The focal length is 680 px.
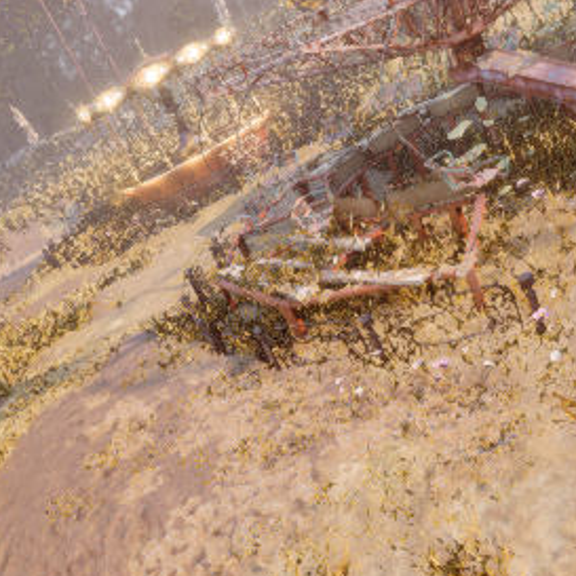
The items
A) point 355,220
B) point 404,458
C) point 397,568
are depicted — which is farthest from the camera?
point 355,220

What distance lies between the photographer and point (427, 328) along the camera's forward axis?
932cm

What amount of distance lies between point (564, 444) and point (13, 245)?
149 feet

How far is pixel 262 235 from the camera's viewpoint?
19.2m

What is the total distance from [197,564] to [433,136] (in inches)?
603

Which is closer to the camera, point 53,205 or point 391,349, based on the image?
point 391,349

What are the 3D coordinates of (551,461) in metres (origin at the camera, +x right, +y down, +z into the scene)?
(2.37, 1.58, 5.92)

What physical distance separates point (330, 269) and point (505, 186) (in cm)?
310

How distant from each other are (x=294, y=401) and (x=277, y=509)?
80.4 inches

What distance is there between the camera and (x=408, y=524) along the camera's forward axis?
613cm

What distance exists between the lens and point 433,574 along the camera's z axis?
550 cm

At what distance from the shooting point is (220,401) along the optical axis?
1007 cm

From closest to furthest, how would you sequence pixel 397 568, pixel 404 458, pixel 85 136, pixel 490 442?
pixel 397 568, pixel 490 442, pixel 404 458, pixel 85 136

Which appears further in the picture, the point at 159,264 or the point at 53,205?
the point at 53,205

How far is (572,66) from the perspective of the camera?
12201 millimetres

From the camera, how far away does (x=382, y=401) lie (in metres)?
8.08

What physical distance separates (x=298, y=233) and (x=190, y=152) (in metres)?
19.0

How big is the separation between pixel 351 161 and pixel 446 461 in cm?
1060

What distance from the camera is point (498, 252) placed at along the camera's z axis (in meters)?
10.6

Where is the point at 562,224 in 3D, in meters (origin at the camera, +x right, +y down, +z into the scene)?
(4.06, -0.83, 10.44)

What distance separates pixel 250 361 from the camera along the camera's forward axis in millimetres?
10640

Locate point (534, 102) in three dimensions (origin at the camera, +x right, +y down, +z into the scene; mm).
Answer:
(5672, -4055, 16795)

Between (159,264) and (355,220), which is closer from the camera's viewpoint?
(355,220)
